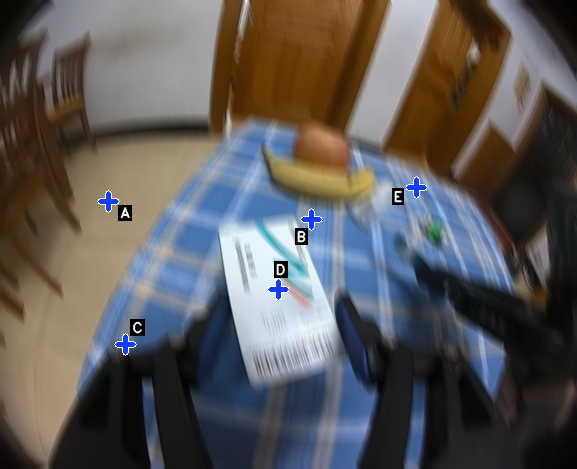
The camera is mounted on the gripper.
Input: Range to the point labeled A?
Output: ~88.1 centimetres.
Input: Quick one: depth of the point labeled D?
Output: ~11.0 centimetres.
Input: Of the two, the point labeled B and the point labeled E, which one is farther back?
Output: The point labeled E.
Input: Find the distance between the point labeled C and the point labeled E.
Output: ~44.3 centimetres.
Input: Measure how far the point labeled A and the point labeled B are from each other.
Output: ~117.9 centimetres.
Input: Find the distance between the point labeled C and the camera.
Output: ~11.2 centimetres.
